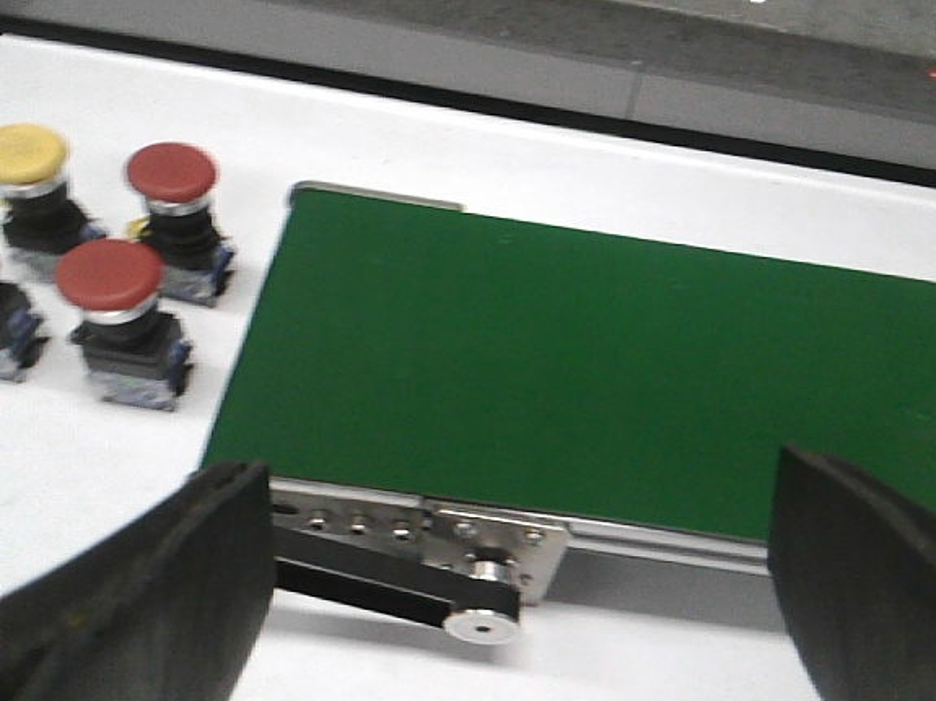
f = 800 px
How should the TCP move, along its own three axes, to reach the red button at pixel [174, 173]?
Answer:
You'd move 148 millimetres left, 11 millimetres up and 260 millimetres forward.
Left of the end effector or right of it, where's the yellow button at pixel [34, 153]?
Answer:
Left, no doubt.
Vertical misalignment, gripper frame, to the yellow button at pixel [34, 153]: how much and which way?
Answer:
Jog 20 millimetres up.
Along the tool's pointing axis, how far past the tip is the yellow button at pixel [34, 153]?
Answer:
258 millimetres or so.
